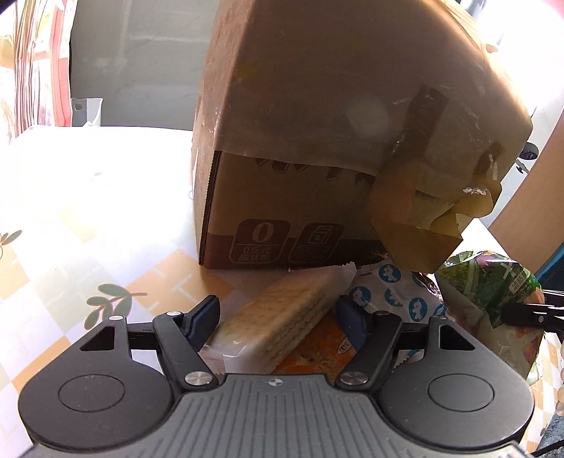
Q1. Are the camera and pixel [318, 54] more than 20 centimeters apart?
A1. Nope

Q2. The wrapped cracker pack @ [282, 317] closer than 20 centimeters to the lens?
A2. Yep

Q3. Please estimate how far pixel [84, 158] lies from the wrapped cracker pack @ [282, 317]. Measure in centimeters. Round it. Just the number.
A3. 29

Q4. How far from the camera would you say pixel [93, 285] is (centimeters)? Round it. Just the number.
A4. 15

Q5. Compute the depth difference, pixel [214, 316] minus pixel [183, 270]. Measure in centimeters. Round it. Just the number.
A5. -5

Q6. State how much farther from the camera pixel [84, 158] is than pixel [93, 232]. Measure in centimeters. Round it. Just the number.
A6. 6

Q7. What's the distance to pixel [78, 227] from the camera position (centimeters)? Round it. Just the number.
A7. 17

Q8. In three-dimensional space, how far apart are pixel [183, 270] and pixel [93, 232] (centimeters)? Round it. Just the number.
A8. 9

